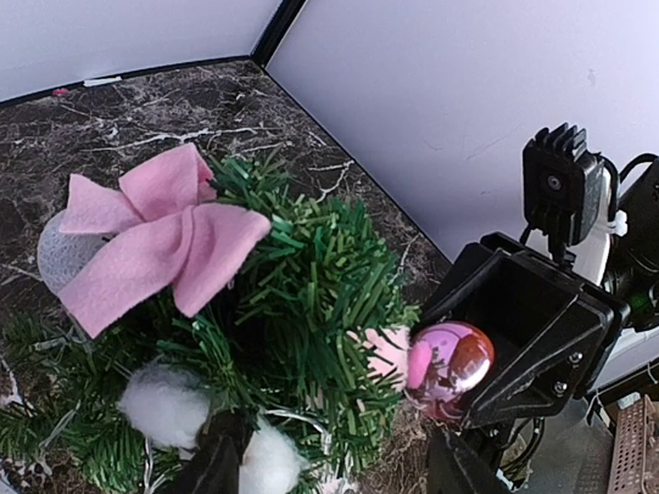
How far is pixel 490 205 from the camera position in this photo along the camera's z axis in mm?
707

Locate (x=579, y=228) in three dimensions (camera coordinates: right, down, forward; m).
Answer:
(0.116, -0.008, 0.170)

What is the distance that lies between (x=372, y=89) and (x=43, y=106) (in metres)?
0.561

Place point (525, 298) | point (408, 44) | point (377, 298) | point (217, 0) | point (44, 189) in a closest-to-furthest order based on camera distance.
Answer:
1. point (377, 298)
2. point (525, 298)
3. point (44, 189)
4. point (217, 0)
5. point (408, 44)

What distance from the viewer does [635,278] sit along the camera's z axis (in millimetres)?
252

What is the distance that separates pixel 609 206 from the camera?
0.174 m

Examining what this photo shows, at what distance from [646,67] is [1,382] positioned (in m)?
0.874

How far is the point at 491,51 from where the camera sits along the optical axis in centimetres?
59.5

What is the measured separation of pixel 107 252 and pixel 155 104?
496 mm

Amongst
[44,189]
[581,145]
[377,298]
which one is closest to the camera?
[377,298]

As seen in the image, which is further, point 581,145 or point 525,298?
point 525,298

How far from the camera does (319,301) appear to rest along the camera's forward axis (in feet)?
0.450

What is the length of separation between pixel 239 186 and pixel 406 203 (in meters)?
0.668

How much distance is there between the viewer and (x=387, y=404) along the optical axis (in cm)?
14.7

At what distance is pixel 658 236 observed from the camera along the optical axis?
20.5cm

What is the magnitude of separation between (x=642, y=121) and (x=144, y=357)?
0.701 metres

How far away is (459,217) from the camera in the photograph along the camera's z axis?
0.751 metres

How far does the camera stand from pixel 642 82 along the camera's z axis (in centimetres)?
47.7

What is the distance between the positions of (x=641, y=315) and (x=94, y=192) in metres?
0.364

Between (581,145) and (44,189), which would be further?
(44,189)

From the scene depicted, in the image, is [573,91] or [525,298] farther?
[573,91]

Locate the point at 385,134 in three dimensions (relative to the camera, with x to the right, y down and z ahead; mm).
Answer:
(106, -212, 766)

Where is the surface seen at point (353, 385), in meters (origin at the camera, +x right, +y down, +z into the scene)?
(0.009, 0.049, 0.141)
